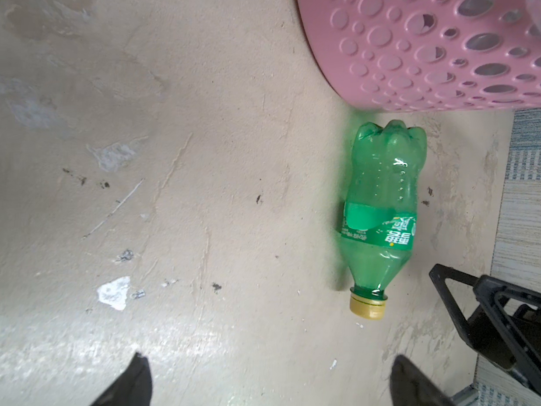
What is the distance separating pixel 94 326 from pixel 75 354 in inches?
0.57

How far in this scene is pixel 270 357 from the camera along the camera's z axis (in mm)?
243

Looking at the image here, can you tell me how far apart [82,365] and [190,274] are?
0.070 m

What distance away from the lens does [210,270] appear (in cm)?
20.0

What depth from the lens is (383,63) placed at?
199 millimetres

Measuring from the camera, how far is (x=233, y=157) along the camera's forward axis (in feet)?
0.669

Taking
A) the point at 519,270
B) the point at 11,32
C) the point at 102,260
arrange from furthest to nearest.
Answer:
the point at 519,270, the point at 102,260, the point at 11,32

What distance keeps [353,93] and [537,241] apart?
0.626m

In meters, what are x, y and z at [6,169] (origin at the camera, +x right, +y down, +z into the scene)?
(-0.118, -0.014, 0.132)

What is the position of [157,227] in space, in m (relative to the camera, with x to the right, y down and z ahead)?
(-0.067, 0.013, 0.176)

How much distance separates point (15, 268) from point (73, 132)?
0.065 metres

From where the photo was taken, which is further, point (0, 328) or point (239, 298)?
point (239, 298)

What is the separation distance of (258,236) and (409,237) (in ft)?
0.420

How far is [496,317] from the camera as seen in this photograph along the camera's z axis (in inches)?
8.67

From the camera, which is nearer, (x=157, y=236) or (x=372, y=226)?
(x=157, y=236)

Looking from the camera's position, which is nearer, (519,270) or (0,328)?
(0,328)

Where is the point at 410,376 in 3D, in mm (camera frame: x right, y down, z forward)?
(43, 50, 90)

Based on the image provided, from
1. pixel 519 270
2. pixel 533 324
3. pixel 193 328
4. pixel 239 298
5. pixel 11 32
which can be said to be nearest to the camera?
pixel 11 32

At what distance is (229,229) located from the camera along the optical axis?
0.207 metres

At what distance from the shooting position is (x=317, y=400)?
0.938 ft

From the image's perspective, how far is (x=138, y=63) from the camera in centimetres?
16.2

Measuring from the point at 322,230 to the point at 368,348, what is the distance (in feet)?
0.533

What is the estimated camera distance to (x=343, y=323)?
0.303m
